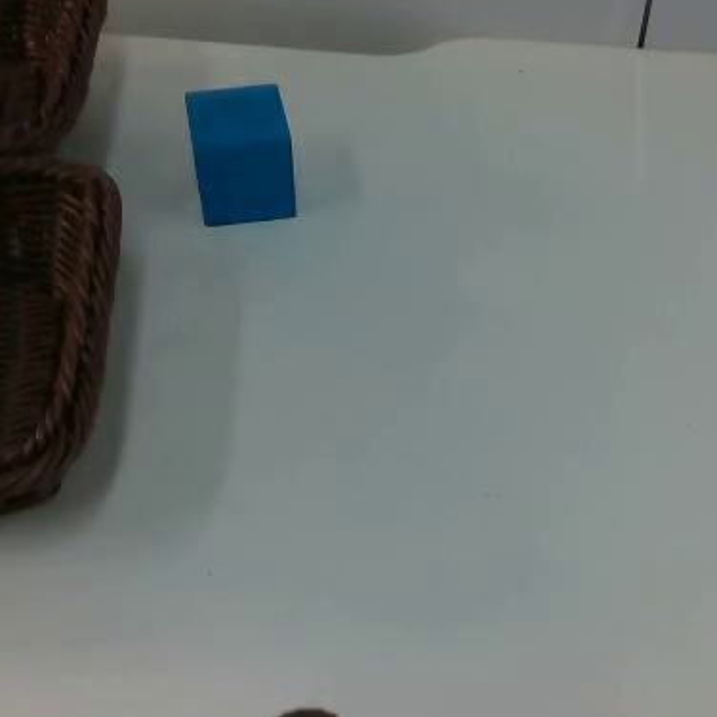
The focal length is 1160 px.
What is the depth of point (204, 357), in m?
0.548
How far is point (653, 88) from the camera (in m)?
0.703
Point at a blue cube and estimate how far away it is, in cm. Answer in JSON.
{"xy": [237, 124], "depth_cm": 58.4}
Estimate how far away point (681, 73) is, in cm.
71.4
